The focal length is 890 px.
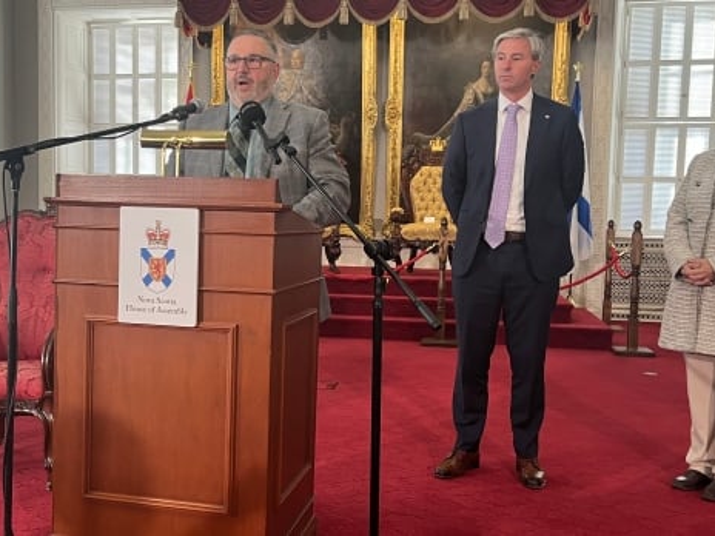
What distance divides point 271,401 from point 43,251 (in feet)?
6.04

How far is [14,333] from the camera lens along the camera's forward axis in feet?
6.92

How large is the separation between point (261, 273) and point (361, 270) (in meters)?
7.10

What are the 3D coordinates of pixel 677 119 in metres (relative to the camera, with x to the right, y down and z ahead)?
(3.21, -1.50, 9.38)

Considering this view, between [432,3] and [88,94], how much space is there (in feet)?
12.7

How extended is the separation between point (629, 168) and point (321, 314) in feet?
24.8

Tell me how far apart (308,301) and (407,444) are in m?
1.72

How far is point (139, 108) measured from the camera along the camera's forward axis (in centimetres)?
974

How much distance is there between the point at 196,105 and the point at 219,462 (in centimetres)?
85

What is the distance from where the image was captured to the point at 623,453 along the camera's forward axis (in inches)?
153

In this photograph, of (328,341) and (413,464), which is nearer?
(413,464)

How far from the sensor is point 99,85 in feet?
31.7

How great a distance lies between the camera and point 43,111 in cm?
919

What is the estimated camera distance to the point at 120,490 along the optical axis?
2.07m

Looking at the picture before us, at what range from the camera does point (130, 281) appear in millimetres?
1995

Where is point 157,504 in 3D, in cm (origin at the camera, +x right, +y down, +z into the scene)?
(-47, 55, 204)

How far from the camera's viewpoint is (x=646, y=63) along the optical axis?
9.35 meters

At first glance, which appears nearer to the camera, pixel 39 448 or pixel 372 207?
pixel 39 448

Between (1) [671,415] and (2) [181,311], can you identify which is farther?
(1) [671,415]

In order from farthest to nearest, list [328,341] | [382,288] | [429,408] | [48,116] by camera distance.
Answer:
[48,116], [328,341], [429,408], [382,288]

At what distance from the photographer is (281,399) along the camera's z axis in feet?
6.76

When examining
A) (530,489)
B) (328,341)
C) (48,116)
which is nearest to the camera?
(530,489)

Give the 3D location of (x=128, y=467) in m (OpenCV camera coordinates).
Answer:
(-0.54, 0.47, 2.06)
